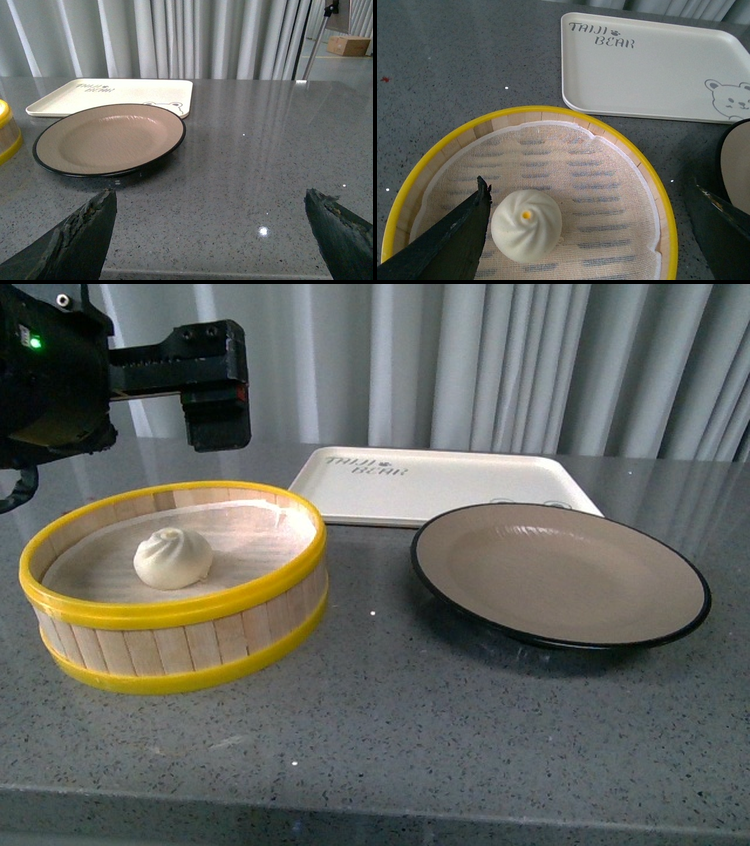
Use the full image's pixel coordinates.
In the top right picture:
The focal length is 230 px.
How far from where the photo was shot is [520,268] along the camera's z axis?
18.5 cm

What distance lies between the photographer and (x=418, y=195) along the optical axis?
0.606 feet

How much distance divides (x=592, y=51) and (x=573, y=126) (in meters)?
0.243

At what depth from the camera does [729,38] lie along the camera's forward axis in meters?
0.517

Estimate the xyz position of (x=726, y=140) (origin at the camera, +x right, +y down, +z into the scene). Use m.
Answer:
(0.194, -0.004, 0.273)

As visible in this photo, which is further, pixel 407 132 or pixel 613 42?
pixel 613 42

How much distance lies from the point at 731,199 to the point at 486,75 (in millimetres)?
346

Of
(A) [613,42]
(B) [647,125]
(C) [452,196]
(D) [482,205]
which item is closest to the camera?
(D) [482,205]

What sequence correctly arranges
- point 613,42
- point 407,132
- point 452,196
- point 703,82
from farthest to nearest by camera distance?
point 613,42, point 703,82, point 407,132, point 452,196

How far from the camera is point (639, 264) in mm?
195

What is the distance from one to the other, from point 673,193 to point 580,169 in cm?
12.0

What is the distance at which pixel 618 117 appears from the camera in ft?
1.062

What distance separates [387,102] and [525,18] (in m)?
0.300

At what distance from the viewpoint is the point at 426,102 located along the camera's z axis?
302mm

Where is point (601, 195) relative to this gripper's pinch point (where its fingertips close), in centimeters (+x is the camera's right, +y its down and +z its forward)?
(3.0, 3.0, 13.1)

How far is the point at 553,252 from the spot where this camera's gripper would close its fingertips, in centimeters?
12.0

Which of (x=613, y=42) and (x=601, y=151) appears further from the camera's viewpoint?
(x=613, y=42)

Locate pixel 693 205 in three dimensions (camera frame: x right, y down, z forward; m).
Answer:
(0.053, 0.025, 0.093)

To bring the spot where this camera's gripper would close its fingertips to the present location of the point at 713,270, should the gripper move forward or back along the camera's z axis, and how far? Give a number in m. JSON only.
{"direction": "back", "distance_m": 0.018}

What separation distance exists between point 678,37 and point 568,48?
0.885 ft

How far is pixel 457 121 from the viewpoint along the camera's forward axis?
0.945 feet

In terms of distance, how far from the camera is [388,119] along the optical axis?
280mm

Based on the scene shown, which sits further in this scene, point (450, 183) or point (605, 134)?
point (605, 134)

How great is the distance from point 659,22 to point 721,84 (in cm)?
21.8

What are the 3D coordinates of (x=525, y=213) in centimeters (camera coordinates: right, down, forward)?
(-2.9, 5.4, 17.7)

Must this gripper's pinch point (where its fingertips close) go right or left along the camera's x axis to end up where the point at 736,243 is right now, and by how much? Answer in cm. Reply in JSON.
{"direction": "right", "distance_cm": 4.6}

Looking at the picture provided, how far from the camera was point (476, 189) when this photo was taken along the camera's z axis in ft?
0.707
